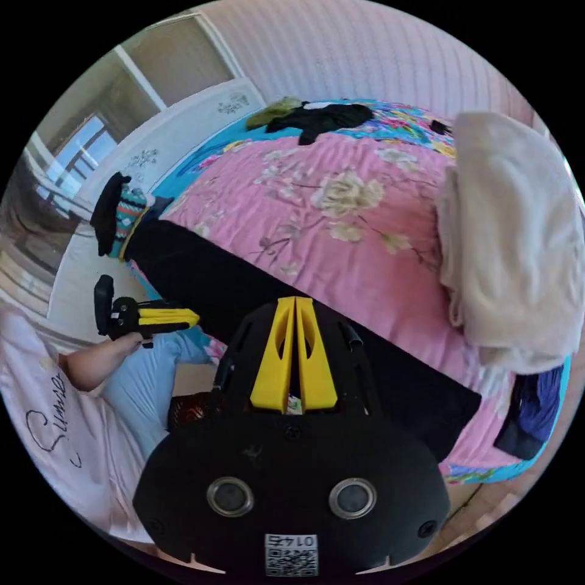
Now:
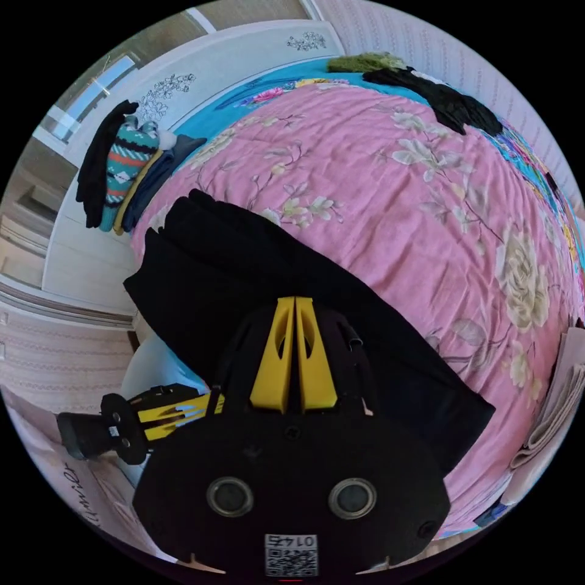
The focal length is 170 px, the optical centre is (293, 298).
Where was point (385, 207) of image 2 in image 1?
[248, 204]
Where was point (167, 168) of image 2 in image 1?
[152, 217]
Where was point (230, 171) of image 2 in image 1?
[188, 211]
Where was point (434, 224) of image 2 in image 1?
[271, 200]
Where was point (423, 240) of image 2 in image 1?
[264, 208]
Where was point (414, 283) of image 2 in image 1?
[257, 224]
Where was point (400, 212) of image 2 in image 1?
[254, 203]
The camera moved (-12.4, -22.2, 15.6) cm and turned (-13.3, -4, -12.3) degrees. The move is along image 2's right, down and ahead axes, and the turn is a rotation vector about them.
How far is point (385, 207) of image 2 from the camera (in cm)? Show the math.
Match in image 1: (248, 204)
Lens distortion: too large to triangulate
Depth ≈ 15.1 cm
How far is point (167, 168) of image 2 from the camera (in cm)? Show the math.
Match in image 1: (152, 217)
Lens distortion: too large to triangulate
Depth ≈ 28.9 cm
